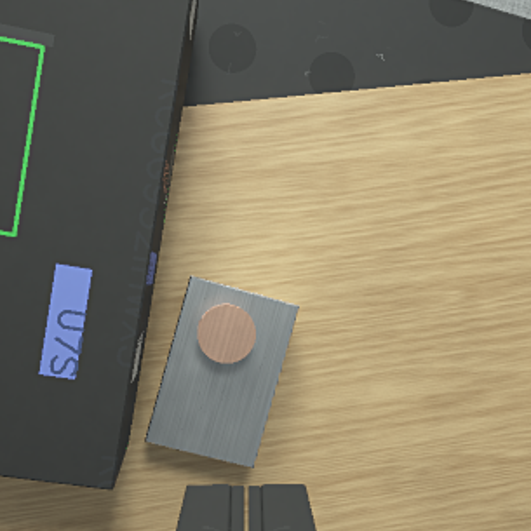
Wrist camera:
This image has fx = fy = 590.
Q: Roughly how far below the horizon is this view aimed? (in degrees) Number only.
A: 82
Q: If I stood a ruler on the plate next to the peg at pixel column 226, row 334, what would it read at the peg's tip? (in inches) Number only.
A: 0.3
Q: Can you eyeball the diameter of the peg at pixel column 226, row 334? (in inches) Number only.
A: 0.9
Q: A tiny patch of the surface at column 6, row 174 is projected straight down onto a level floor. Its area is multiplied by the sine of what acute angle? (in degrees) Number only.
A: 90
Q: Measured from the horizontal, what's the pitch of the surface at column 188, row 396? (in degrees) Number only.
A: 0
